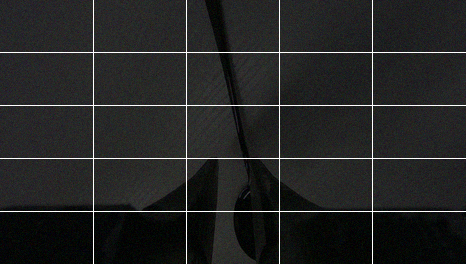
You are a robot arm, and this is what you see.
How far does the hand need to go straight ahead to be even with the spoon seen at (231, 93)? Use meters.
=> 0.037
